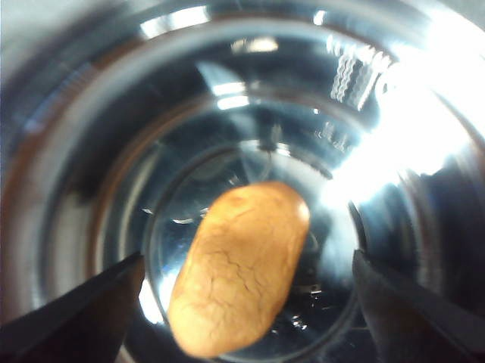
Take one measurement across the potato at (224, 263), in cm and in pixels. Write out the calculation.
Actual span ≈ 4.7 cm
Endpoints: (189, 249), (288, 291)
Span in the image = √((288 - 189)² + (291 - 249)²) = 108 px
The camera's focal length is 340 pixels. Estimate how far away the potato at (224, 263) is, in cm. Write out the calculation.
Depth = focal length × actual span / span in the image = 340 × 4.7 / 108 = 14.8 cm
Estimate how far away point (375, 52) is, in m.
0.134
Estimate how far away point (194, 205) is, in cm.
22.2
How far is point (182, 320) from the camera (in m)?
0.147
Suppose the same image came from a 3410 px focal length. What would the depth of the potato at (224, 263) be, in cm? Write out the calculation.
Depth = focal length × actual span / span in the image = 3410 × 4.7 / 108 = 148.4 cm
